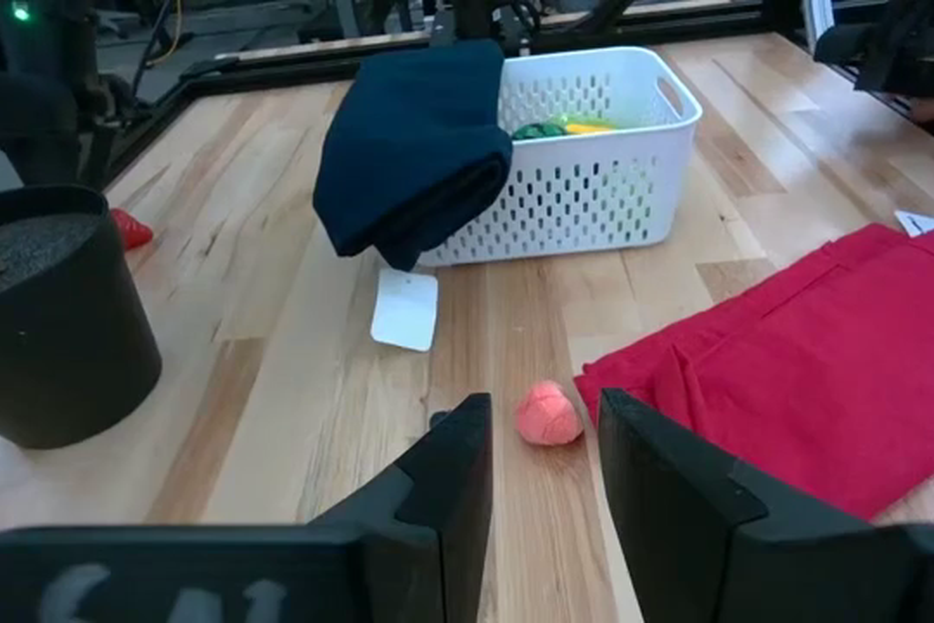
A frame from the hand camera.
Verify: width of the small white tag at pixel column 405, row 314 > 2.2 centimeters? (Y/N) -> Y
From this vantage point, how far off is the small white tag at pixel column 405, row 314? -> about 32.4 centimeters
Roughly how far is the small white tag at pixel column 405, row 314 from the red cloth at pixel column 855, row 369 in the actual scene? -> about 23.2 centimeters
